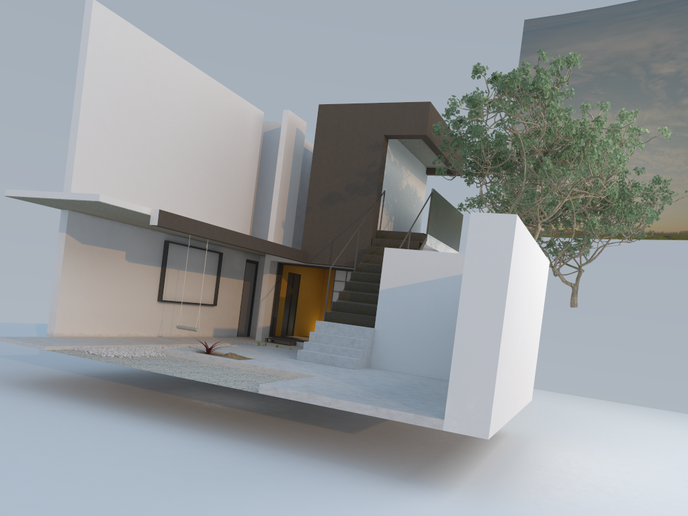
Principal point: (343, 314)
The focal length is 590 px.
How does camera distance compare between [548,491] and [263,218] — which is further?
[263,218]

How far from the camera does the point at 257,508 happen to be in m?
5.16

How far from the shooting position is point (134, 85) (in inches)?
439

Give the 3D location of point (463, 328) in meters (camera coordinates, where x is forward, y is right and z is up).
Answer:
(6.32, 1.28, -0.15)

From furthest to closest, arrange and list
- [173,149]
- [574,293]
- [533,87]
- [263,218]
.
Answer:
1. [574,293]
2. [263,218]
3. [173,149]
4. [533,87]

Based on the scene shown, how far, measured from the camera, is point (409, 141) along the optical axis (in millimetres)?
14218

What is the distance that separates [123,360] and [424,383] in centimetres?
464

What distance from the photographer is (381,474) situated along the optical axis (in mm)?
6724

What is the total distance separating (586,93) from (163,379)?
19.7 m

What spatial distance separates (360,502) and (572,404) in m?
11.6

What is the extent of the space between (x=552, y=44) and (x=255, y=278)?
650 inches

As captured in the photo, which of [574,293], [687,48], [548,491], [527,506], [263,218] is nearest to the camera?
[527,506]

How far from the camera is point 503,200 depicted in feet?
43.3

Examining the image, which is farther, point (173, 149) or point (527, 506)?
point (173, 149)

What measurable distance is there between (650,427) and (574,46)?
16.6 metres

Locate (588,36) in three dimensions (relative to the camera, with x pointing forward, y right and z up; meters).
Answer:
(22.94, 9.45, 10.73)

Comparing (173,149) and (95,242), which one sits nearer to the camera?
(95,242)

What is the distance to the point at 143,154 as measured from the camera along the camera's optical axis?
11.6m

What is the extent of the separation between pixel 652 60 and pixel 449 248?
12869 millimetres

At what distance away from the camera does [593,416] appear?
45.2 feet

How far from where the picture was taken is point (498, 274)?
20.3ft

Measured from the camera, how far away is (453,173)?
16.1 meters

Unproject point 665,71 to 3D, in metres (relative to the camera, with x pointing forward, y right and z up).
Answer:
(21.18, 11.48, 8.66)
